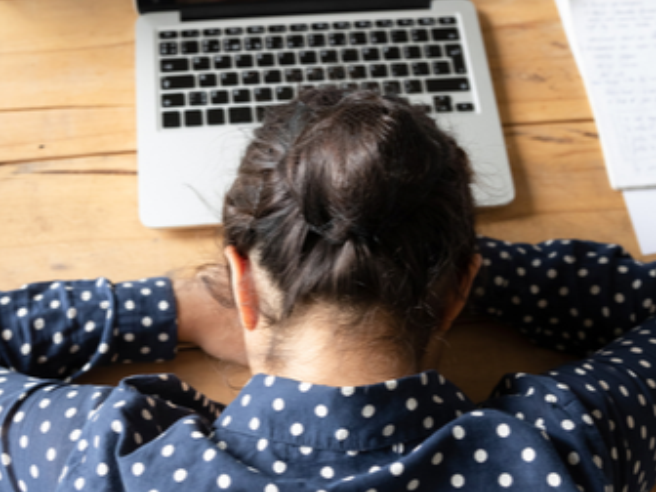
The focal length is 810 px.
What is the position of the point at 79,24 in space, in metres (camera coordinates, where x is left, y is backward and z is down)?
(0.30, -1.00, -0.27)

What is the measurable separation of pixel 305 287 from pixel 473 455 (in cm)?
17

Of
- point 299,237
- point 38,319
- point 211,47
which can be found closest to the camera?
point 299,237

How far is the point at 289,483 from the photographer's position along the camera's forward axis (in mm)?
555

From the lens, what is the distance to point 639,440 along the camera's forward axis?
682 millimetres

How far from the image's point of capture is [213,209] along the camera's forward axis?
87 centimetres

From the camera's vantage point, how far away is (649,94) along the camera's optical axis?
98cm

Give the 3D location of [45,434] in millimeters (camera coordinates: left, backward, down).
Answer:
(229, -643, 153)

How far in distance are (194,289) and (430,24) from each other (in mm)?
430

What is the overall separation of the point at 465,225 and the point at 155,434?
29 centimetres

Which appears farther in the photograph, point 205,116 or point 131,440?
point 205,116

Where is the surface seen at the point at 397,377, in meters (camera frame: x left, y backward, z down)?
(-0.05, -0.62, 0.10)

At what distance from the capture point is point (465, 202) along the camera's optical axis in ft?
2.07

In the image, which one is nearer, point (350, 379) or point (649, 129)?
point (350, 379)

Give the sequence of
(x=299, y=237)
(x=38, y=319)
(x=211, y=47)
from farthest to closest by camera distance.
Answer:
(x=211, y=47), (x=38, y=319), (x=299, y=237)

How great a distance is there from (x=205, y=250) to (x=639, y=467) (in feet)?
1.56

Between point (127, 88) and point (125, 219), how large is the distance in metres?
0.17

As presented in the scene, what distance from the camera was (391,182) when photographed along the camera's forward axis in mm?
556

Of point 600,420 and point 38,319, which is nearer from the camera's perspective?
point 600,420

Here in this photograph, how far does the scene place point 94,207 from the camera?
34.9 inches

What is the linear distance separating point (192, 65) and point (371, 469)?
547 mm

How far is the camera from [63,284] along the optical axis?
81 centimetres

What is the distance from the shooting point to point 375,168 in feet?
1.83
